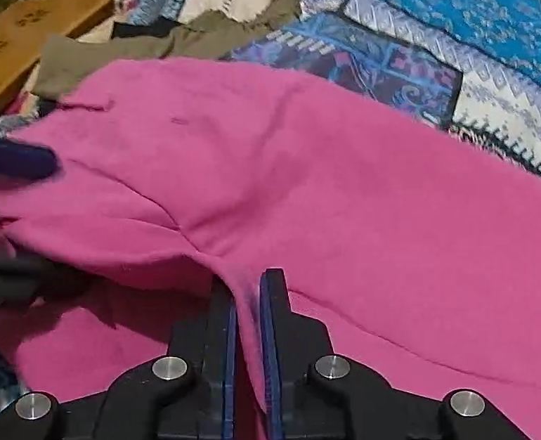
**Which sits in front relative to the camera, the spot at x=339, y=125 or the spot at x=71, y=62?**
The spot at x=339, y=125.

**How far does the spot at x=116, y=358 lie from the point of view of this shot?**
136 mm.

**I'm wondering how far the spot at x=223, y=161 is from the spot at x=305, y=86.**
76 mm.

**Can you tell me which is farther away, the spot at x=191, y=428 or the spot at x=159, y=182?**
The spot at x=159, y=182.

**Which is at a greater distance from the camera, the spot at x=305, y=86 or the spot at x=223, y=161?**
The spot at x=305, y=86.

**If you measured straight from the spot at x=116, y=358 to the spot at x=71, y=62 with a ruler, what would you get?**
481 mm.

